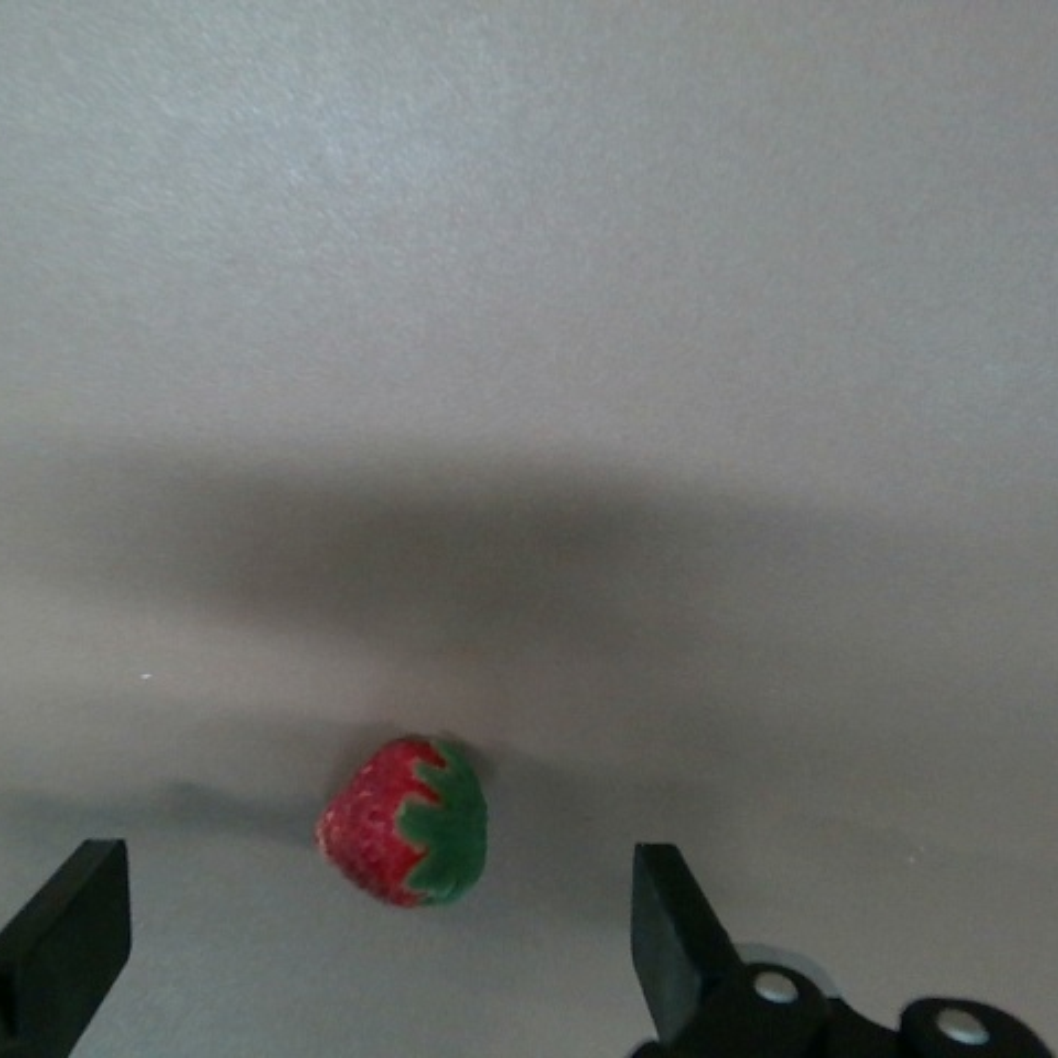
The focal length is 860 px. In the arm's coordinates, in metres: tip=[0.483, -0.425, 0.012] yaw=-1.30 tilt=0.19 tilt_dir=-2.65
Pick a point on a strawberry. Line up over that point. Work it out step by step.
Strawberry: at (402, 832)
Going straight down, the gripper lands at: (383, 861)
Error right in the picture ≈ 0.004 m
Error up in the picture ≈ 0.013 m
Picture right, in the arm's axes = (cos(yaw), sin(yaw)) = (cos(-1.30), sin(-1.30)) = (0.267, -0.964)
Picture up, in the arm's axes = (-sin(yaw), cos(yaw)) = (0.964, 0.267)
Move = error right · picture right + error up · picture up = 0.004 · (0.267, -0.964) + 0.013 · (0.964, 0.267) = (0.014, 0.000) m
Target = tip + move = (0.483, -0.425) + (0.014, 0.000) = (0.497, -0.425) m
Distance to move = √(0.014² + 0.000²) = 0.014 m
Lined up already (within 0.02 m)? 0.014 < 0.02, so yes
